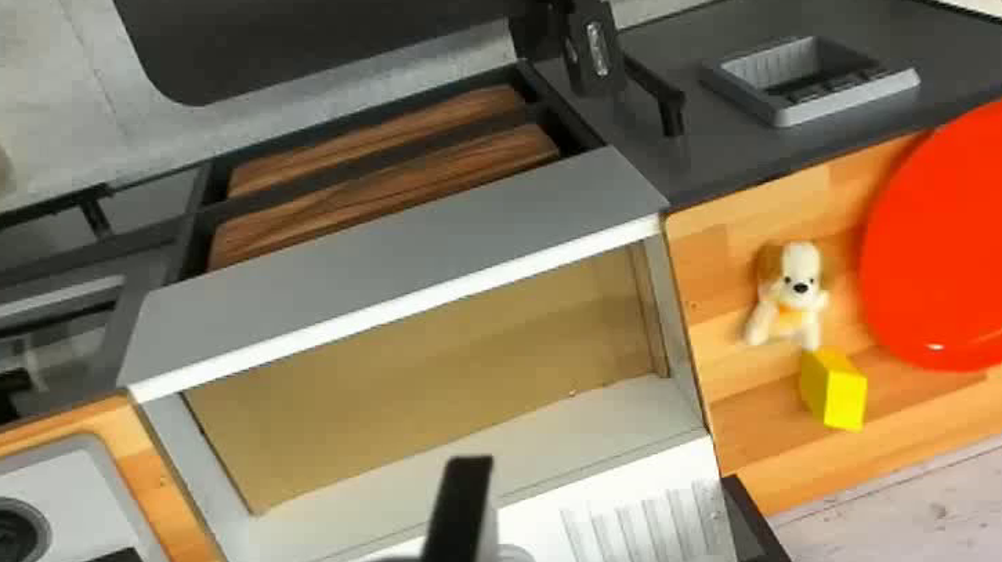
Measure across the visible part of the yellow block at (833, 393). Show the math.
Actual size: about 5.1 cm
Edge pixels: (833, 350), (833, 428)
Apparent size = 428 - 350 = 78 px
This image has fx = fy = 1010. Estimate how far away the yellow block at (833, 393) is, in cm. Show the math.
Depth = focal length * actual size / apparent size = 1010 * 5.1 / 78 = 66.0 cm
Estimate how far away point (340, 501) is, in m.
0.72
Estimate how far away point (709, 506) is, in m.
0.72
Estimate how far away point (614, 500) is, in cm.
69.3
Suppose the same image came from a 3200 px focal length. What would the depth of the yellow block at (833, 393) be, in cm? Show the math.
Depth = focal length * actual size / apparent size = 3200 * 5.1 / 78 = 209.2 cm
